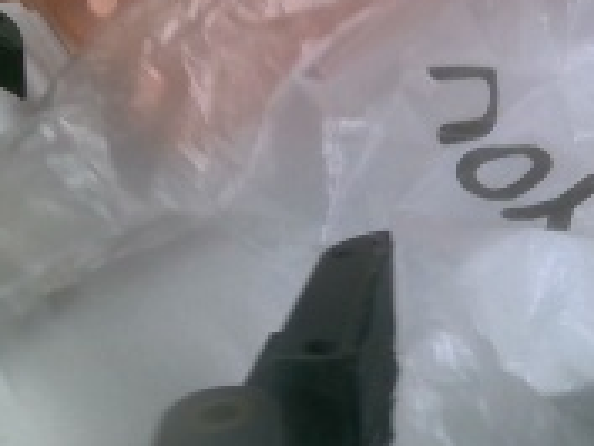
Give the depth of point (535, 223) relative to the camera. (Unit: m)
roughly 0.211 metres
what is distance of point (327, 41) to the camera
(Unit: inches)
roughly 10.7 inches
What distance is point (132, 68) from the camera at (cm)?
roughly 25.6 centimetres
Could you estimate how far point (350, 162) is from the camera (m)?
roughly 0.254 metres
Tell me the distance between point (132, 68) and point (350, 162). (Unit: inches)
roughly 3.0 inches
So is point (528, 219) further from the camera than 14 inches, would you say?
no
